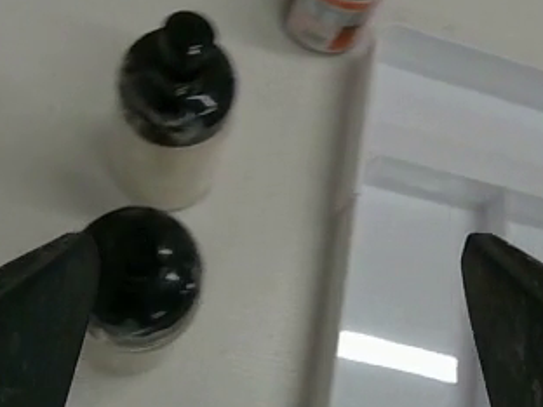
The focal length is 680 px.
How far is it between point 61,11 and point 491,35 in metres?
0.318

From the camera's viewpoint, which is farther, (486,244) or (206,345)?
(206,345)

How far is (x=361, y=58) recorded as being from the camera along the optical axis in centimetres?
48.4

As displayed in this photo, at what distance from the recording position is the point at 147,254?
277mm

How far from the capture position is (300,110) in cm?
45.8

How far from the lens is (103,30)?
448mm

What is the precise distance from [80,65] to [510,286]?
374 millimetres

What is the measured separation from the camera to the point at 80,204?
1.325ft

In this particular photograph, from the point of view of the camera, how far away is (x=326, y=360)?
38.1cm

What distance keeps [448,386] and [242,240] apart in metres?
0.152

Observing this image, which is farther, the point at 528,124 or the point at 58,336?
the point at 528,124

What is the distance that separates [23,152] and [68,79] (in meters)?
0.056

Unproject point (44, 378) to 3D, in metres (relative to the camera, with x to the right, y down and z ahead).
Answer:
(-0.041, 0.032, 0.127)

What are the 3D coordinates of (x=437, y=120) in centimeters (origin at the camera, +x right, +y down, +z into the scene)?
(11.8, -5.9, 47.6)

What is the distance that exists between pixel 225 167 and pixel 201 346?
0.112m

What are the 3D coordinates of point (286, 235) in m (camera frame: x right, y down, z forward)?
(0.010, 0.020, 0.423)

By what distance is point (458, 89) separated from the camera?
1.606 ft

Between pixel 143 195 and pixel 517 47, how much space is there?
1.034ft

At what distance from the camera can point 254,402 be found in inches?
15.13

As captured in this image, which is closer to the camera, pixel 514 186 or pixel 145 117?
pixel 145 117

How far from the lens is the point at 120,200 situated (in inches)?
16.12

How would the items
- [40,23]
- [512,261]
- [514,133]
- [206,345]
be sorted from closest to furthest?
[512,261] < [206,345] < [40,23] < [514,133]

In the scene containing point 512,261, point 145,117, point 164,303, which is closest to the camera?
point 512,261
